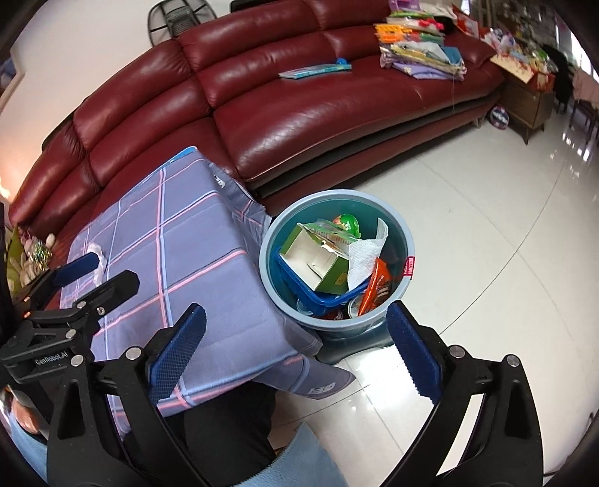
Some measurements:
Q: What depth would a depth sensor at the camera report for the blue bin at x=401, y=240? In cm, please. A rough figure will do. Write numbers in words.
A: thirty-three centimetres
Q: What depth would a depth sensor at the camera report for the spot at pixel x=238, y=305? In cm, please. A rough figure will do. Write numbers in words.
A: twenty-six centimetres
Q: What depth would a depth sensor at the camera report for the spot at pixel x=298, y=407? In cm, please. A rough figure will do. Write numbers in words.
A: fifty-six centimetres
Q: What depth would a depth sensor at the camera report for the spot at pixel x=324, y=370? In cm, please. A rough figure will do. Write numbers in words.
A: twenty-nine centimetres
Q: What depth would a depth sensor at the camera report for the spot at pixel x=262, y=292? In cm, please. A rough figure will do. Write numbers in words.
A: twenty-seven centimetres
Q: What depth would a depth sensor at the camera report for the spot at pixel x=183, y=94? In cm, please. A rough figure will do. Write numbers in words.
A: eighty-three centimetres
Q: Next, the distance between the spot at pixel x=298, y=407 and the blue bin at x=401, y=240. In cm, please. A rough figure will do. Write numbers in words.
A: fifty-seven centimetres
